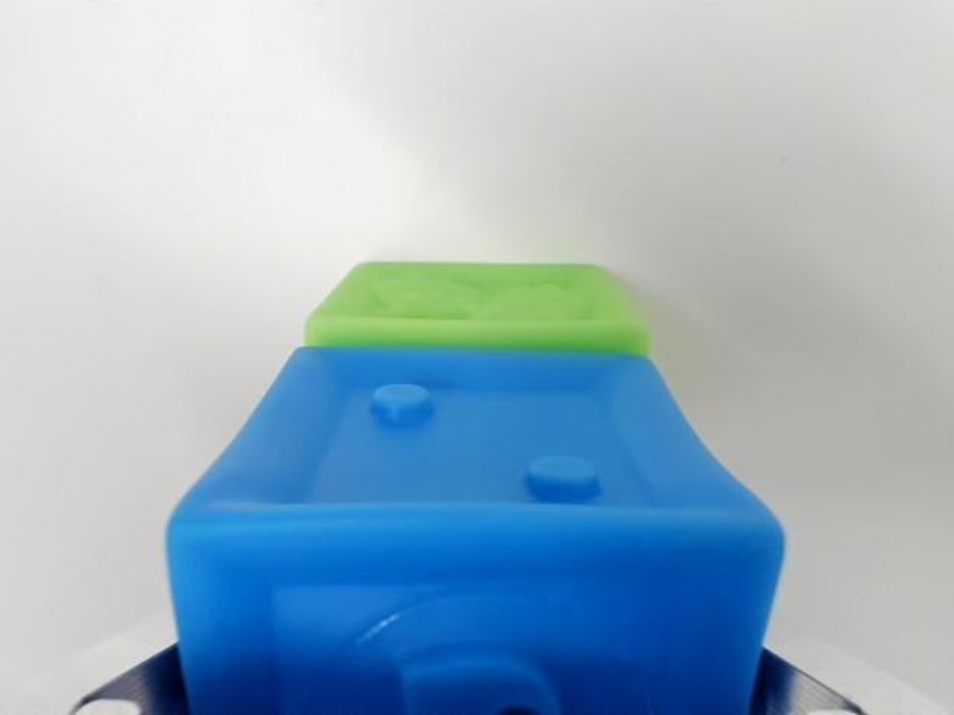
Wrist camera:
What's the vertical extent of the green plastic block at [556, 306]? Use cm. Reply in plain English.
In this pose, the height of the green plastic block at [556, 306] is 5.4 centimeters.

